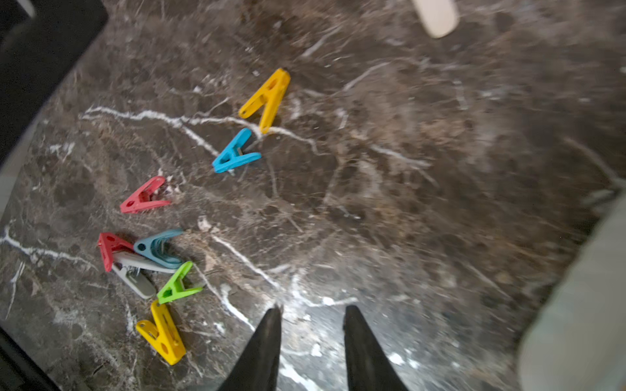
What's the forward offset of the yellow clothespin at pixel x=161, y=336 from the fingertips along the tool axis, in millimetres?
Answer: ~66 millimetres
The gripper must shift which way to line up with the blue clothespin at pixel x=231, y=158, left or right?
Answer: left
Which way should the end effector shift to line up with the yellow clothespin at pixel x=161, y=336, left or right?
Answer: left
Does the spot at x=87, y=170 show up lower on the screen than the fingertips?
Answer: no
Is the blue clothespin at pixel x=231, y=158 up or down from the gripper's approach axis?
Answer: up
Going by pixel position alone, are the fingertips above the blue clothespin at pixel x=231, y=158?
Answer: no
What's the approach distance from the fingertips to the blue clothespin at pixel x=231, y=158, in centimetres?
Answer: ~14.7 centimetres
